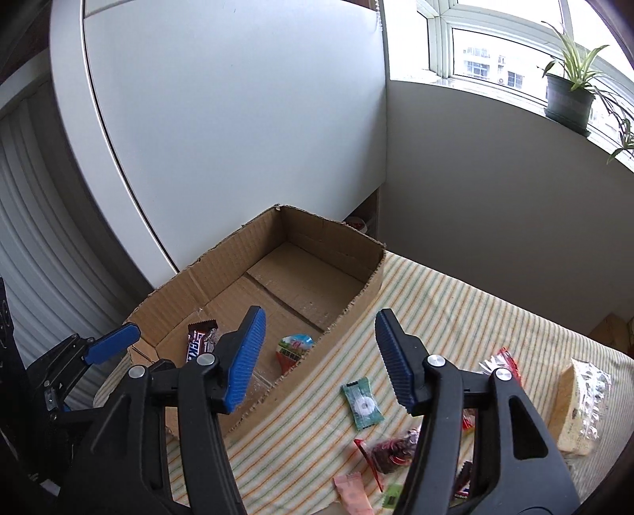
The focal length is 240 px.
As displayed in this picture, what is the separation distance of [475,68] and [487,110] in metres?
0.80

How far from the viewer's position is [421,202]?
678 millimetres

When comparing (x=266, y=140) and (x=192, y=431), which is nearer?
(x=192, y=431)

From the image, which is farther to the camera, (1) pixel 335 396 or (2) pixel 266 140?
(2) pixel 266 140

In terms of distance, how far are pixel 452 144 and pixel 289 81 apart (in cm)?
43.6

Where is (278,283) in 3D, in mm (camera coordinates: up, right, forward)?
(-40, -48, 293)

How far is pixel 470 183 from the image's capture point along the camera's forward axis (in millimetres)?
536

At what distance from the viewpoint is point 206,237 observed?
1.014ft

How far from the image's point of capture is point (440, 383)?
62mm

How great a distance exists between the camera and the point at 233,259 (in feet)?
0.96

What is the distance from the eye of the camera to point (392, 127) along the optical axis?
593 millimetres

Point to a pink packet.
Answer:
[353,491]

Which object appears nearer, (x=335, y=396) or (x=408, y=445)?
(x=408, y=445)

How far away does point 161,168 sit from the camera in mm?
222

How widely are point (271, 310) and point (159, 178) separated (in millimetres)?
199

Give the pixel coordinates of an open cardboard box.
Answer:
(222, 253)

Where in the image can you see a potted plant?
[569, 94]

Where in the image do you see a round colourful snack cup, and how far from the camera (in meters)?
(295, 349), 0.209 meters

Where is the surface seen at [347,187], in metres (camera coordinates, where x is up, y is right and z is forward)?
(0.148, 0.069, 0.561)

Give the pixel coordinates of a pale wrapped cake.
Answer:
[579, 404]

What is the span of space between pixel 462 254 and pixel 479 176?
0.27 m

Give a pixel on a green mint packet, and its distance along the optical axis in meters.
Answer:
[363, 404], 0.181 meters

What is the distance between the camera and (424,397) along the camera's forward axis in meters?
0.06
